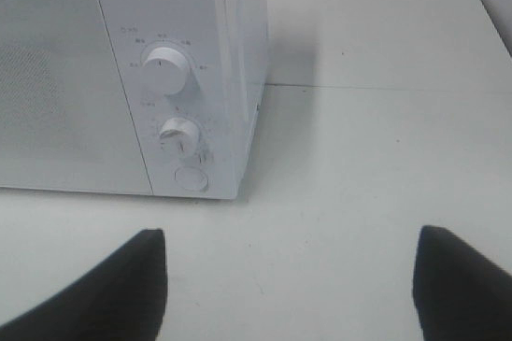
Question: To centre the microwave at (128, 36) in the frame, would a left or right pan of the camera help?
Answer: Left

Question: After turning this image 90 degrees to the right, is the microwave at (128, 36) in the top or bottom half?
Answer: Top

